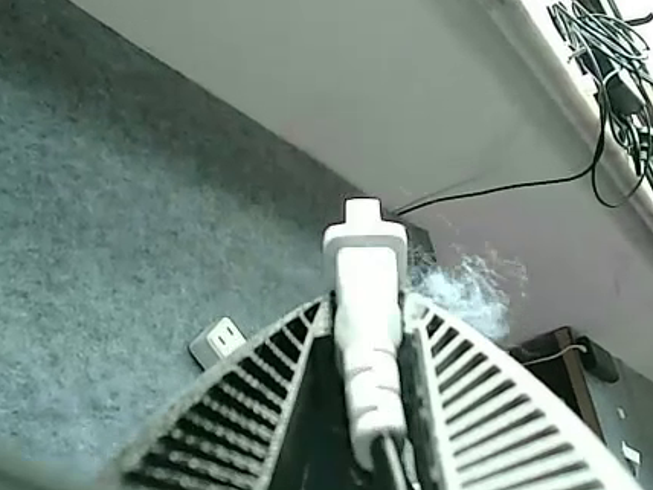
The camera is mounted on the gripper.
Between the white two-prong plug at (360, 293) and pixel (52, 215), what's the distance?
(A) 692 mm
(B) 335 mm

(B)

Roughly how far is pixel (106, 124) from pixel (287, 386) in the actual scene?
(A) 3315 mm
(B) 1655 mm
(C) 827 mm
(D) 413 mm

(D)

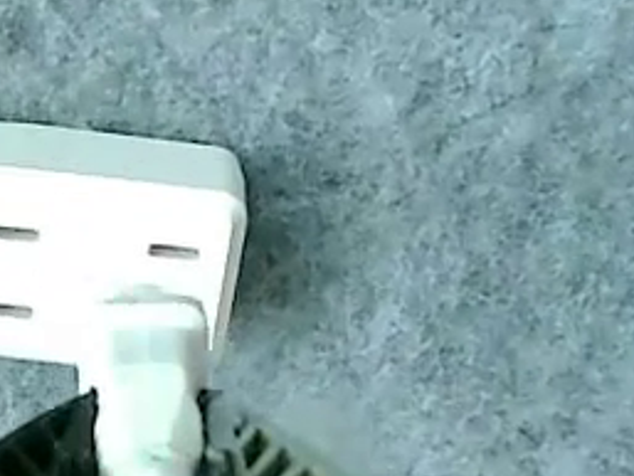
Between pixel (25, 119) and the white outlet block at (53, 230), what's the distance?
(A) 42 mm
(B) 22 mm

(B)

Roughly how far is pixel (403, 304) from pixel (615, 390) in the actual scene?
(A) 40 mm
(B) 23 mm

(A)

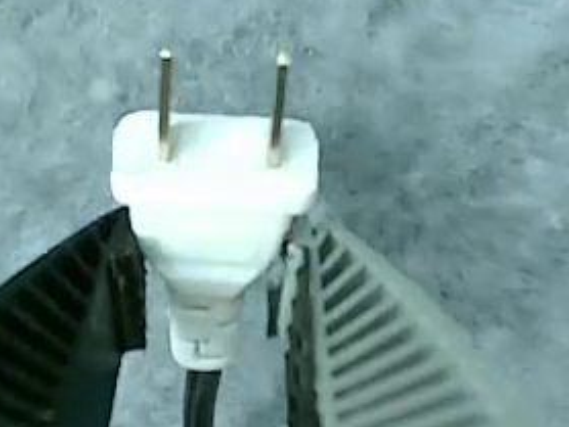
Between the white two-prong plug at (215, 178) and pixel (76, 287), what's the distance?
(A) 10 mm
(B) 22 mm
(C) 106 mm
(D) 49 mm

(B)

Roughly how far is pixel (490, 207) from pixel (242, 13) in the actual scene?
(A) 50 mm
(B) 148 mm
(C) 86 mm
(D) 29 mm

(A)

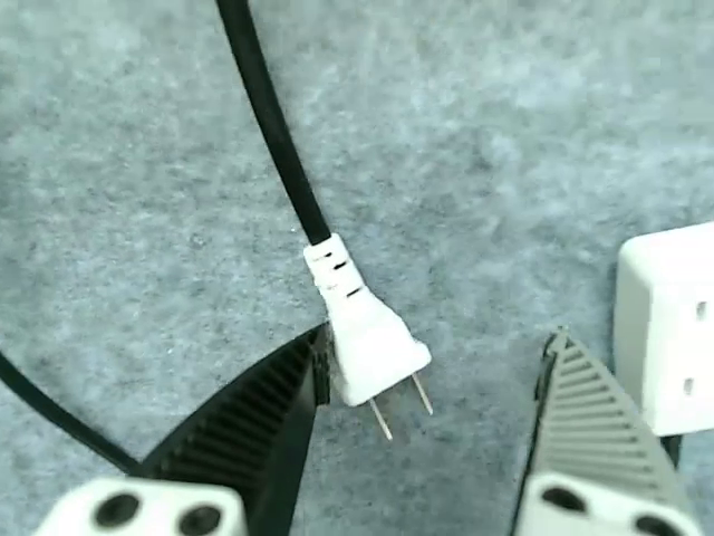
Between the white two-prong plug at (368, 347) and pixel (549, 132), what's the distance?
(A) 502 mm
(B) 126 mm
(C) 252 mm
(D) 63 mm

(D)

Roughly how far is pixel (483, 519) from the white outlet strip at (669, 328) in the actual scene?
(A) 185 mm
(B) 89 mm

(B)

